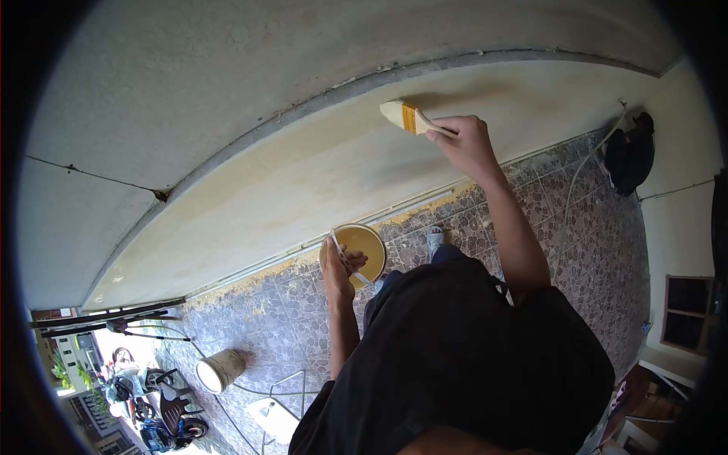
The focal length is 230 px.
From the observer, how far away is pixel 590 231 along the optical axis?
1219 millimetres

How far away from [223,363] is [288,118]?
188.5 cm

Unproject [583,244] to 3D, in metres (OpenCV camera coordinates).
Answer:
(1.623, 0.126, 1.253)

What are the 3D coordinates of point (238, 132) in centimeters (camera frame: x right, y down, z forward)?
(-24.0, -17.0, 34.0)

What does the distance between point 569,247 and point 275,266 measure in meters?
2.168

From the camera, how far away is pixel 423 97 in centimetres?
38.6

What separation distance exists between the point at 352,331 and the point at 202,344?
7.175 feet

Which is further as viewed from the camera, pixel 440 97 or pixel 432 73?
pixel 440 97

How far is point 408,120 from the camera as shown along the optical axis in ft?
1.260

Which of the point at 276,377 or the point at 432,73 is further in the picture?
the point at 276,377

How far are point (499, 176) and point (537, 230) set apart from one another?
1392 millimetres

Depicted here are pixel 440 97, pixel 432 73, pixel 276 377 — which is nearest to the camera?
pixel 432 73

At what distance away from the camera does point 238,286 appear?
1576 millimetres

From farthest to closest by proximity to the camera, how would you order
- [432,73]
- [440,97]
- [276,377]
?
1. [276,377]
2. [440,97]
3. [432,73]

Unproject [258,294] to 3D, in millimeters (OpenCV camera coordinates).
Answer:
(-859, 499, 1553)

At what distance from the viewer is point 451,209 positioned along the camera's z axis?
1436mm

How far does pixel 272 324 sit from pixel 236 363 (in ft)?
1.909

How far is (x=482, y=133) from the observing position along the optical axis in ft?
0.984

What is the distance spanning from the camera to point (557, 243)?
1.293 meters

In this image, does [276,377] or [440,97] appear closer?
[440,97]

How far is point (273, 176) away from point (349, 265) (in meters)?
0.263

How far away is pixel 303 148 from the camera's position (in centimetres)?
43.0

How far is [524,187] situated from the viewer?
1362mm
